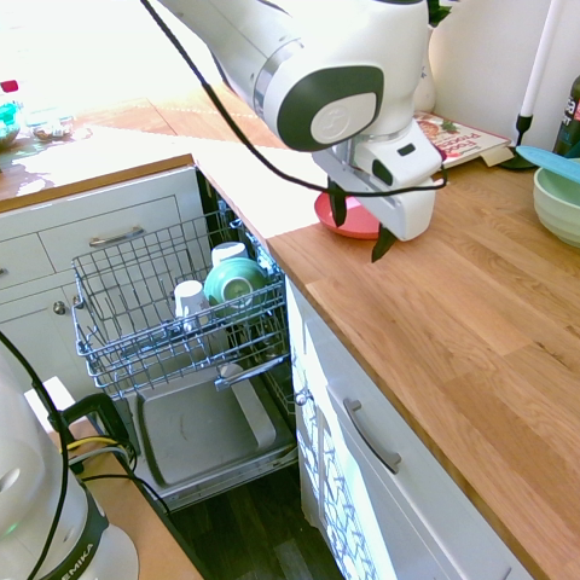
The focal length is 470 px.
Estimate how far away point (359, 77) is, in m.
0.420
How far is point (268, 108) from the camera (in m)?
0.445
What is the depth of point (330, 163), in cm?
63.4
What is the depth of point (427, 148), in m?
0.514
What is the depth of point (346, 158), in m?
0.547
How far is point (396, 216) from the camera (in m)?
0.562
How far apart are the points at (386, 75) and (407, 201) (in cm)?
13.8
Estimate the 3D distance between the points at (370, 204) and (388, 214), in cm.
3.4
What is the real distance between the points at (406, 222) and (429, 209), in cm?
3.1
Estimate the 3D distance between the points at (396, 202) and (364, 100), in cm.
15.3
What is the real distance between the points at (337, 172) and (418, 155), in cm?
13.9
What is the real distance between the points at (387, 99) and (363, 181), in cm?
13.3
